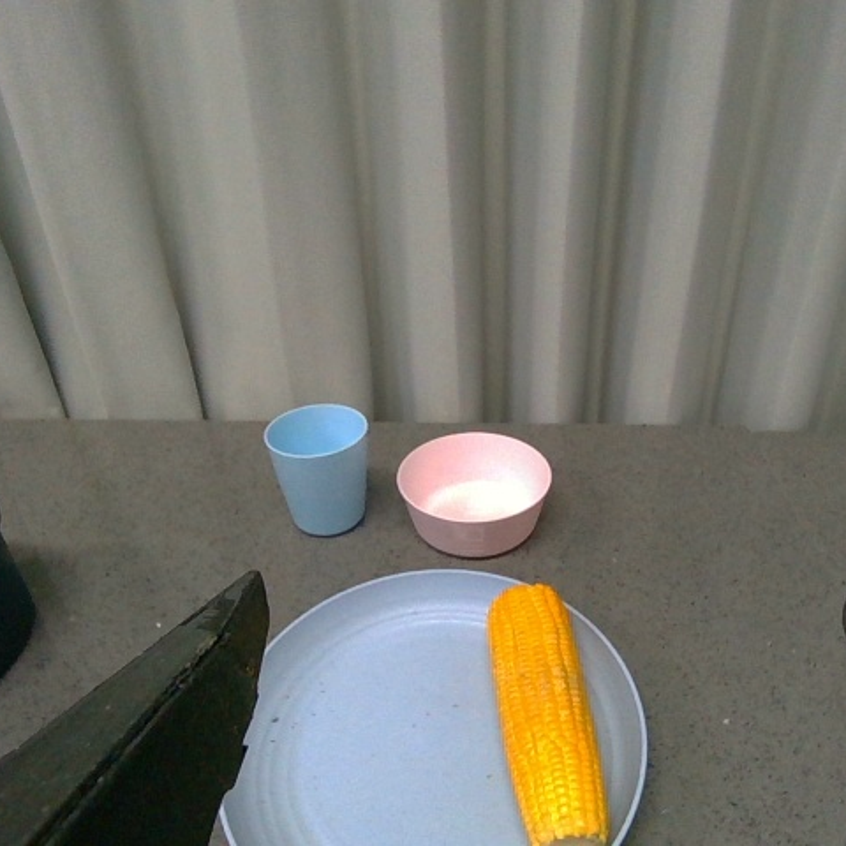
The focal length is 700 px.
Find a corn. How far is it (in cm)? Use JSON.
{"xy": [538, 670], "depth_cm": 36.7}
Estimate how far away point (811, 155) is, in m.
0.583
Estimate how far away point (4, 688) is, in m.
0.429
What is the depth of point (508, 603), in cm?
41.5
